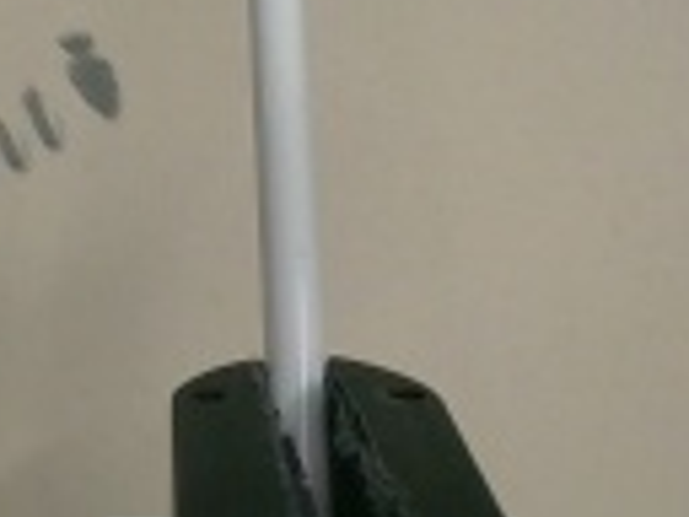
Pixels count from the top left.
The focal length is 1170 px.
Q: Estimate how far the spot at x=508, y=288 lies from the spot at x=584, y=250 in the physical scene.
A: About 1.9 cm.
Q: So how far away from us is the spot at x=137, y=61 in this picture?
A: About 21.8 cm.
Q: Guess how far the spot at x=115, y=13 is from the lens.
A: About 22.4 cm.
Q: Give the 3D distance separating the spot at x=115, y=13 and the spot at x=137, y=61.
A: About 1.3 cm.
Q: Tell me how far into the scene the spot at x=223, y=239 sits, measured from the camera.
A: About 20.0 cm.
